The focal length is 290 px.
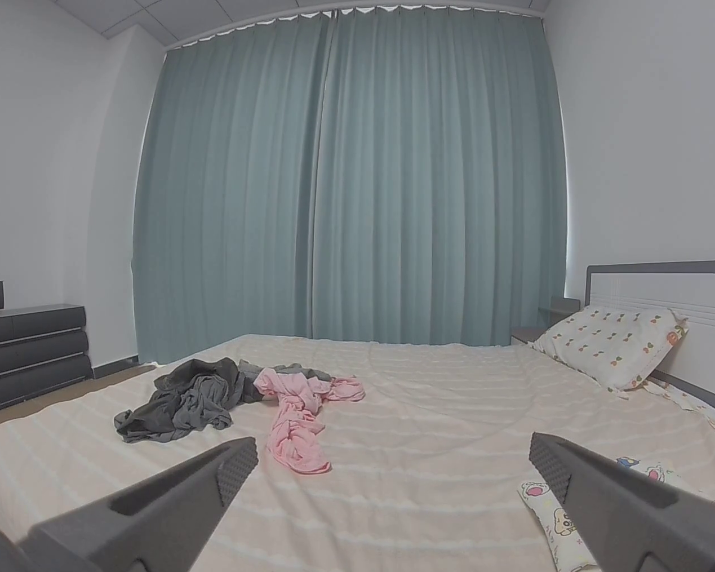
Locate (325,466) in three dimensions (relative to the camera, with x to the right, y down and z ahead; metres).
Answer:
(-0.066, 0.335, 0.489)

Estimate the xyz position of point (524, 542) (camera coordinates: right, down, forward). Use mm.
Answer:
(213, 344, 265)

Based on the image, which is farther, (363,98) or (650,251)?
(363,98)

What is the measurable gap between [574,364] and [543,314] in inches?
33.47

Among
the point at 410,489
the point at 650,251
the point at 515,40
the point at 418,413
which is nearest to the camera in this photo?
the point at 410,489

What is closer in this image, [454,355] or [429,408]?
[429,408]

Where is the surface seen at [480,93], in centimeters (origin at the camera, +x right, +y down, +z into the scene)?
(81.0, -134.3, 168.9)

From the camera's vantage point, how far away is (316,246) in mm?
1879

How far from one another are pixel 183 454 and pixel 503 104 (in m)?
2.39

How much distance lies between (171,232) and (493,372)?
2.35 metres

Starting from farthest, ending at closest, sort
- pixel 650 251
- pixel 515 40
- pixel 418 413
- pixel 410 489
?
pixel 515 40 → pixel 650 251 → pixel 418 413 → pixel 410 489

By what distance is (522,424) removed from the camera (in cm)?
60.0

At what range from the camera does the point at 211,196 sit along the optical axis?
2.00 m

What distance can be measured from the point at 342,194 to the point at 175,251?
1.34 m

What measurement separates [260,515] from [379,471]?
223 mm

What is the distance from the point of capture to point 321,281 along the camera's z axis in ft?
6.17

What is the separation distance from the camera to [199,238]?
2015 mm

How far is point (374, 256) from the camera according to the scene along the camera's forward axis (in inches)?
71.81

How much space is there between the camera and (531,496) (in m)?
0.34

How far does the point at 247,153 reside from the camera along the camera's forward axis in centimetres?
194.6

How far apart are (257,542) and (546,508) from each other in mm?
412

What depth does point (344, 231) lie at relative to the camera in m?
1.85

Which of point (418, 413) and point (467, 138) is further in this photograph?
point (467, 138)
